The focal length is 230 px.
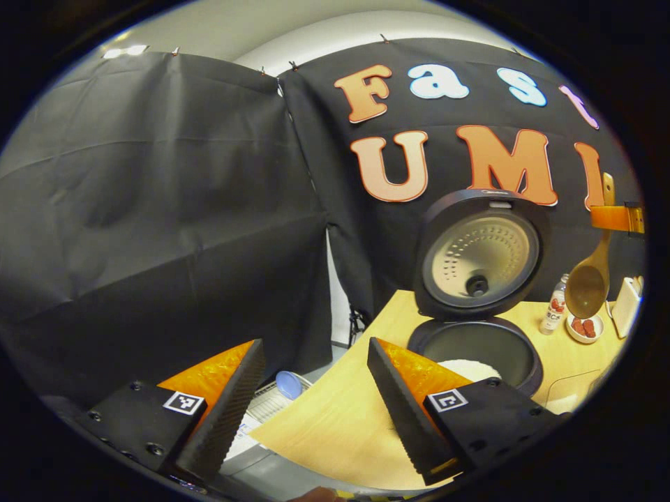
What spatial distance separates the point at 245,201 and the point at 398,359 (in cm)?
72.3

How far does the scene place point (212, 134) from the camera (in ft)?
1.889

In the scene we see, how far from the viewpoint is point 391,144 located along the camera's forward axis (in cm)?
78.8

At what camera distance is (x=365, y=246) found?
3.649 feet

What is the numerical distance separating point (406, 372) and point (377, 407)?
0.388 meters

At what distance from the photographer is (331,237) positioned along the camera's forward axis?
3.736 feet

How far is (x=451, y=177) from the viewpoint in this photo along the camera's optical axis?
0.689 meters

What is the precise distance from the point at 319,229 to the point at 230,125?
0.669 metres

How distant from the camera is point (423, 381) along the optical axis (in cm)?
8.7

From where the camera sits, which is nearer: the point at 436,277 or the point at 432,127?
the point at 436,277

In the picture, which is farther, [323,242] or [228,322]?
[323,242]

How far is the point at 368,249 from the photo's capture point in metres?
1.109

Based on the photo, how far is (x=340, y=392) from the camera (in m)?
0.411

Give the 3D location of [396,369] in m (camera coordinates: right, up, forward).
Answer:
(0.036, -0.073, 0.102)

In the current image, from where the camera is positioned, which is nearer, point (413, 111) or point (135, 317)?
point (135, 317)

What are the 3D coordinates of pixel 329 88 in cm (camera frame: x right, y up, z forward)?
(0.6, 92.1, 83.0)

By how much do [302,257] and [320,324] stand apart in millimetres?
520
